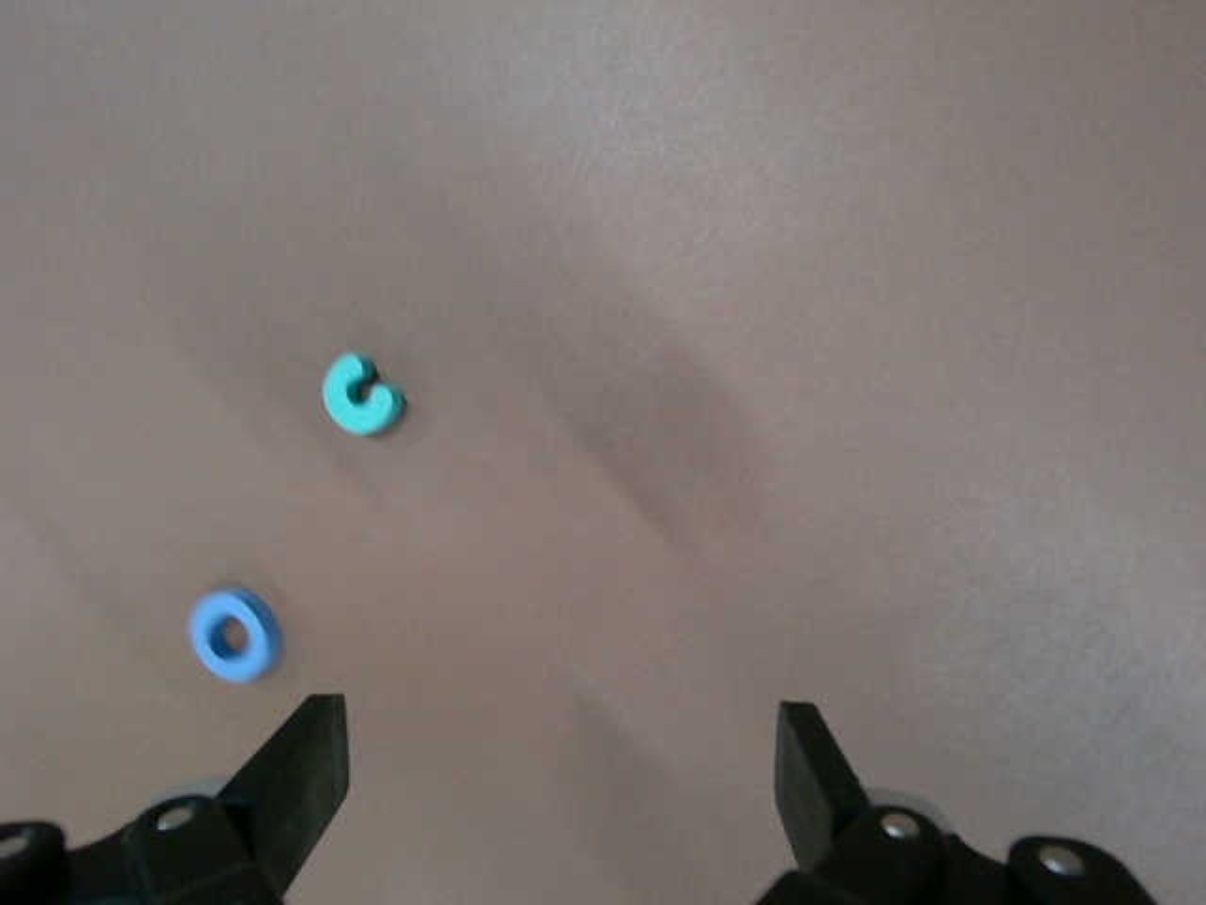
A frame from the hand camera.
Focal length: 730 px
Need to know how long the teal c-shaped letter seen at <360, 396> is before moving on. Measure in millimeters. 28
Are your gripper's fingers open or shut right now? Open
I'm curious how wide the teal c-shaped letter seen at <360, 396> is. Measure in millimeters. 20
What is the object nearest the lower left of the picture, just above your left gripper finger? It is a small blue ring-shaped piece that looks like a letter O.
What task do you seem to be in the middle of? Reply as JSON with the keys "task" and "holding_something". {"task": "picking up or sorting small letter-shaped pieces from a flat surface", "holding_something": false}
